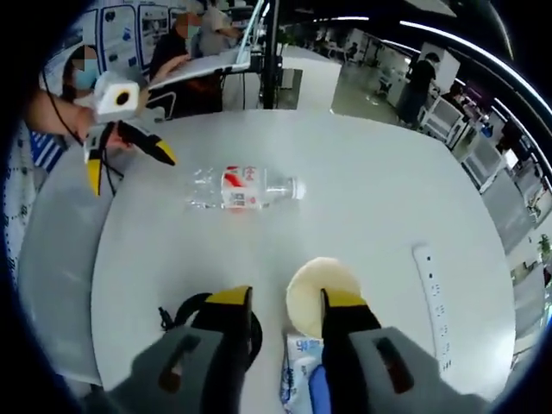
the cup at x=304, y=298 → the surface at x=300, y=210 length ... 0.16 m
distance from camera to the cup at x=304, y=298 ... 0.14 m
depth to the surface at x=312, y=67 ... 1.34 m
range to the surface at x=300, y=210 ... 0.28 m
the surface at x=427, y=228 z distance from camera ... 0.29 m
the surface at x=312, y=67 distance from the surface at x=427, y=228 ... 1.76 m
